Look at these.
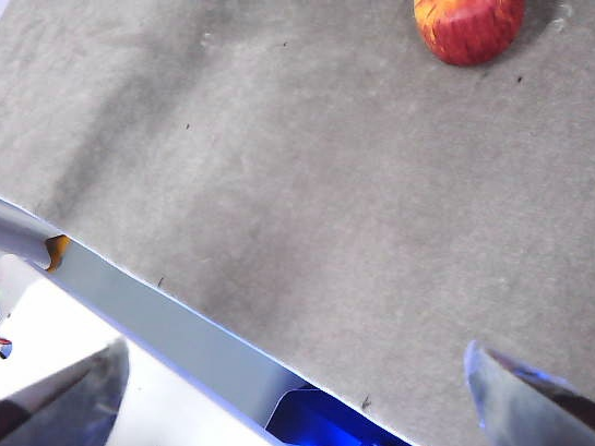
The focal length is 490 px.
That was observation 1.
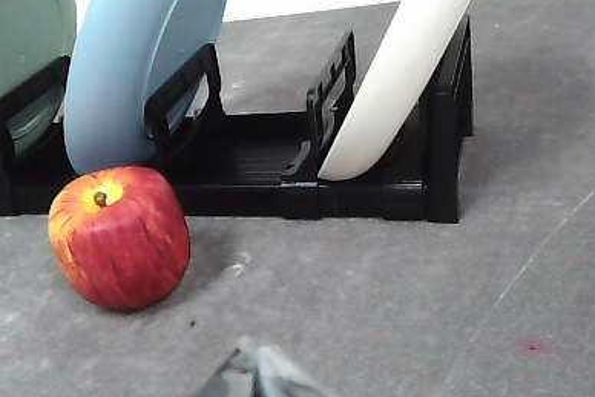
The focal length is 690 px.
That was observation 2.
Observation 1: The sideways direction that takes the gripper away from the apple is left.
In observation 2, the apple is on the left.
